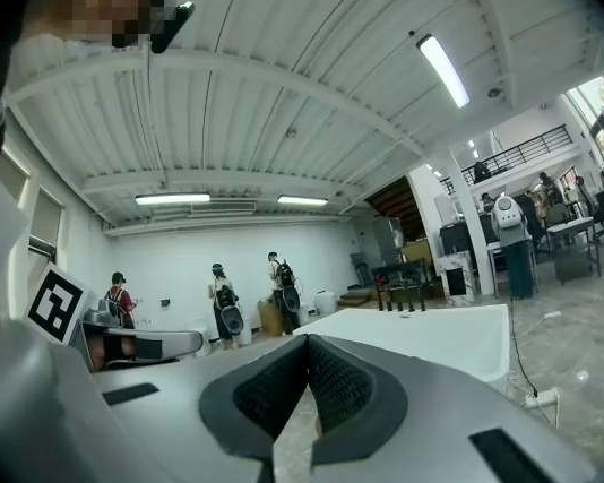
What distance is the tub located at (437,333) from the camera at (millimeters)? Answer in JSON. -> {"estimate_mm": 759}
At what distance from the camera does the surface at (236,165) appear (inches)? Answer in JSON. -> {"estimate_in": 98}
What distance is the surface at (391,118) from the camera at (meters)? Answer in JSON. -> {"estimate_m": 1.99}
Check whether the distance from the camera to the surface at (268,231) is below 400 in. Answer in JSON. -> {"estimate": true}
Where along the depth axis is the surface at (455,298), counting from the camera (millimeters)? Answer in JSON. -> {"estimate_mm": 1996}
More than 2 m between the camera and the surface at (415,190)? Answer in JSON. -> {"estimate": true}
